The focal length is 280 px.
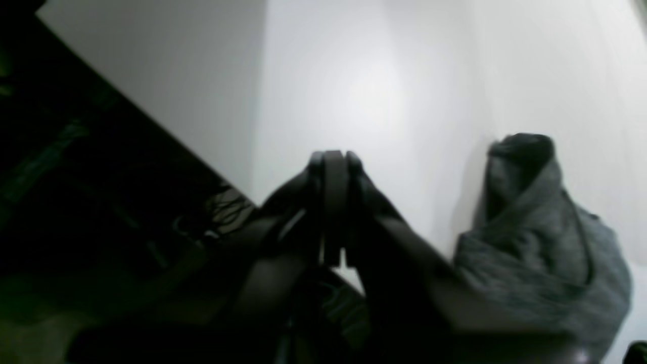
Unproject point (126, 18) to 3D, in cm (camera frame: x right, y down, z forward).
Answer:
(-13.1, -10.8, 17.6)

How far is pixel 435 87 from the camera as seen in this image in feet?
0.840

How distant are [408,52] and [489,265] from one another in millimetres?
210

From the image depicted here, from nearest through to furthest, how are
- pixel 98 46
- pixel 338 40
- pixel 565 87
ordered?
pixel 98 46 → pixel 338 40 → pixel 565 87

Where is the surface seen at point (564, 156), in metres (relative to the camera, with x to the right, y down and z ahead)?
(0.275, -0.033, 0.316)

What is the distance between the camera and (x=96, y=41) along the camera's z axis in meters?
0.170

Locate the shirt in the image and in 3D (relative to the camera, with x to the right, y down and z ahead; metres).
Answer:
(536,254), at (0.198, 0.066, 0.259)

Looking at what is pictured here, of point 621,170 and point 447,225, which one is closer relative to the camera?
point 447,225

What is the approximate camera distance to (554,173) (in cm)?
25.2

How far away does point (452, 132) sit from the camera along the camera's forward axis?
26.1cm

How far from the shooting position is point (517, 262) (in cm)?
25.6

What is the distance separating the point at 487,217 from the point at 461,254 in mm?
49

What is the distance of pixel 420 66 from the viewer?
9.88 inches

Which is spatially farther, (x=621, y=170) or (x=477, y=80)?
(x=621, y=170)

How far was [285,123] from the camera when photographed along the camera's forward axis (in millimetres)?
208

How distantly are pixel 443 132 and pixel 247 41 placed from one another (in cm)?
18.5

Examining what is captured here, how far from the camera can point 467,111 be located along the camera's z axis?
0.268 meters

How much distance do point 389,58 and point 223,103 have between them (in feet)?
0.479
